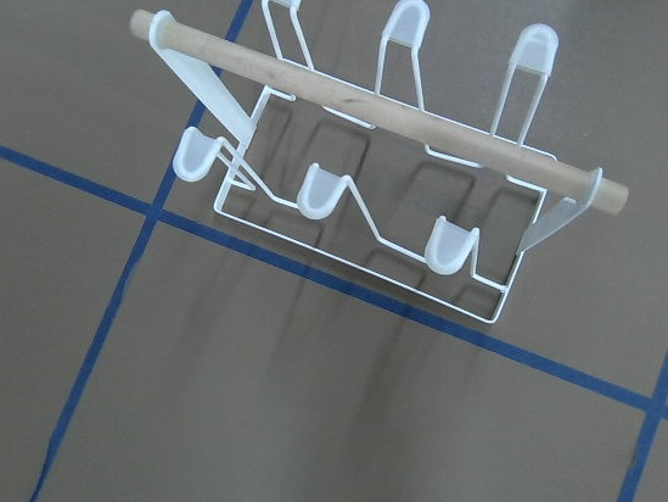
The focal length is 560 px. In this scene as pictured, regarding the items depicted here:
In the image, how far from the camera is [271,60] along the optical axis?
266 mm

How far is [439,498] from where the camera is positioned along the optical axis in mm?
398

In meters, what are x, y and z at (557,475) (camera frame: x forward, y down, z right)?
(0.389, 0.156, 0.155)

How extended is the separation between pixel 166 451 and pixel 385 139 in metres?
0.287

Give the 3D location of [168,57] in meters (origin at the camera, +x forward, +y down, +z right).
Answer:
(0.289, -0.099, -0.085)

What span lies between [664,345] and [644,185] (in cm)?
11.5

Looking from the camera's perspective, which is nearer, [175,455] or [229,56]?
[229,56]

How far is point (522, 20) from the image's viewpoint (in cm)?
42.8

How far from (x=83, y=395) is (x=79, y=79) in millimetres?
257

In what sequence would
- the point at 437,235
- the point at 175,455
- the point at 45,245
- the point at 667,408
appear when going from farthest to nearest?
the point at 45,245, the point at 175,455, the point at 667,408, the point at 437,235

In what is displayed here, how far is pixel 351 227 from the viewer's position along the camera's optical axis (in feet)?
1.396

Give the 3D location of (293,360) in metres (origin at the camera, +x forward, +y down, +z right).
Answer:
(0.423, 0.081, -0.030)

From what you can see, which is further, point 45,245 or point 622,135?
point 45,245

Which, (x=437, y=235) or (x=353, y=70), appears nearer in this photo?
(x=437, y=235)

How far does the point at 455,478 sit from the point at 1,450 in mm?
346

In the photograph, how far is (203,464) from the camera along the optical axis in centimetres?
42.4

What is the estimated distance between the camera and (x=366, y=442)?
40.9 cm

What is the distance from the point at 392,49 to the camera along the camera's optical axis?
1.442 ft

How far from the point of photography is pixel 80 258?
45.5cm

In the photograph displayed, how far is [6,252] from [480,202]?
379 millimetres

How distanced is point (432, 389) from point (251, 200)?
196mm

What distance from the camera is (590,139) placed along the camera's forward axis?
410 mm

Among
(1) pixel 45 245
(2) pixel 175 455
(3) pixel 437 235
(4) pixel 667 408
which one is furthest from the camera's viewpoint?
(1) pixel 45 245
